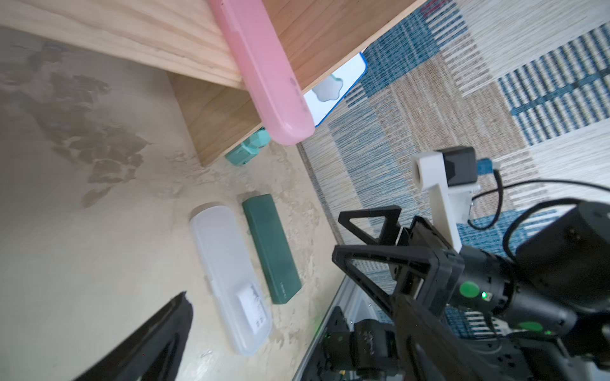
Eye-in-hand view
Can you tell me the distance from the gripper's fingers to the dark green case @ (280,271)?
A. 18.2 cm
B. 33.2 cm
C. 60.5 cm
D. 110.2 cm
B
